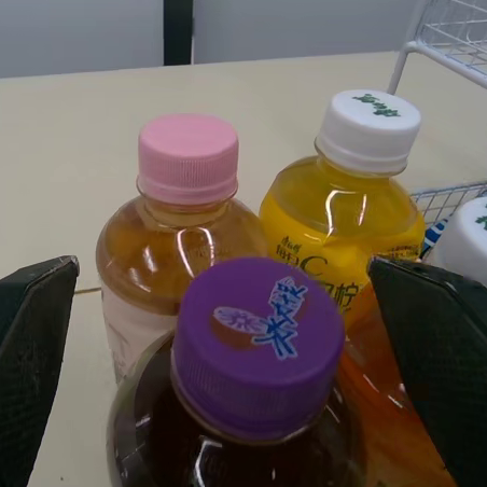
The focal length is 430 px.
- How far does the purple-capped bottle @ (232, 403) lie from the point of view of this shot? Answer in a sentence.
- From where the picture was taken, the purple-capped bottle @ (232, 403) is about 64 millimeters away.
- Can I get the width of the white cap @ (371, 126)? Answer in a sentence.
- A gripper closing on the white cap @ (371, 126) needs an opening of about 28 millimeters.
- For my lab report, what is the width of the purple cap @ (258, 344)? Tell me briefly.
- Width-wise, the purple cap @ (258, 344) comes in at 25 millimeters.
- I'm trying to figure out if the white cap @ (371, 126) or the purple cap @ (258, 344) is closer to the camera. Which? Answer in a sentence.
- Between the purple cap @ (258, 344) and the white cap @ (371, 126), the nearer to the camera turns out to be the purple cap.
